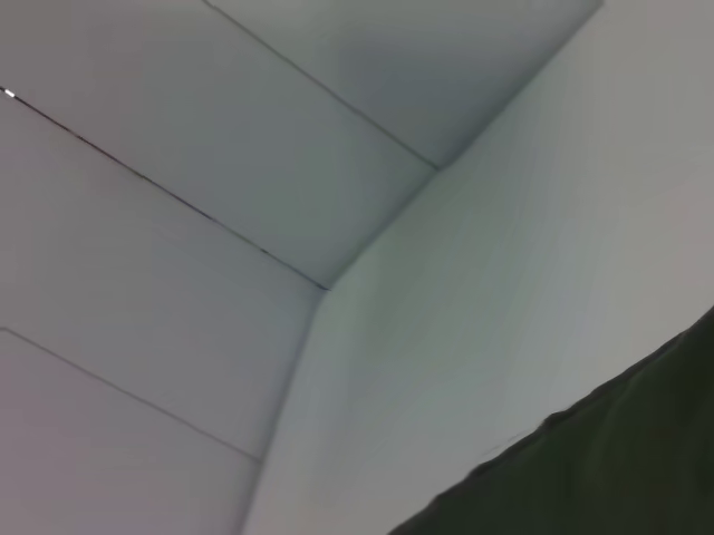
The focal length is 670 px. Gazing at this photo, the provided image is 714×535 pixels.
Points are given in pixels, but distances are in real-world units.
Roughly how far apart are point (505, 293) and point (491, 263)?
2.87 inches

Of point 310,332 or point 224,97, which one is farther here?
point 310,332

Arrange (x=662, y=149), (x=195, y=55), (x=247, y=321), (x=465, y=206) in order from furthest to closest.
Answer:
(x=247, y=321)
(x=195, y=55)
(x=465, y=206)
(x=662, y=149)

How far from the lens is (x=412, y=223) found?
106.0 centimetres

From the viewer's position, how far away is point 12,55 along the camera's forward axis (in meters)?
1.075

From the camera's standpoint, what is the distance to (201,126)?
1.109 metres

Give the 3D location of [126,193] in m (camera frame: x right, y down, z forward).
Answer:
(-0.411, -0.134, 1.180)

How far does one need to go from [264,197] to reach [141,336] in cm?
31.4

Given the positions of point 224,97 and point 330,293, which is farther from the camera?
point 330,293

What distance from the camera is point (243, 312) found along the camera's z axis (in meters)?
1.199

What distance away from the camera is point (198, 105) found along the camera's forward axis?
1.083 meters

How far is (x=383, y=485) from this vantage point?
649 mm

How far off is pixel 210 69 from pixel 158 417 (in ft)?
1.748

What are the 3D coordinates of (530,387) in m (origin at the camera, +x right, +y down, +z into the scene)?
(0.128, 0.090, 0.522)

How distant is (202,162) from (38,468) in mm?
538

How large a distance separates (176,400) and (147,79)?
503mm

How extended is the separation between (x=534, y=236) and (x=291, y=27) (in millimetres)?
516

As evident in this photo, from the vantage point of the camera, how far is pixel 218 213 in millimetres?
1228

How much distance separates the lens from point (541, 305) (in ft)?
1.882

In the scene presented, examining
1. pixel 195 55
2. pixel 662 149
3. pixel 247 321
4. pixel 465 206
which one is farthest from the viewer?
pixel 247 321

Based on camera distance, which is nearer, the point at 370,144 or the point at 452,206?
the point at 452,206

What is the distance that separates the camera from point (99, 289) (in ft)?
3.528

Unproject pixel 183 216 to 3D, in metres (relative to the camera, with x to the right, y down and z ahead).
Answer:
(-0.324, -0.097, 1.220)
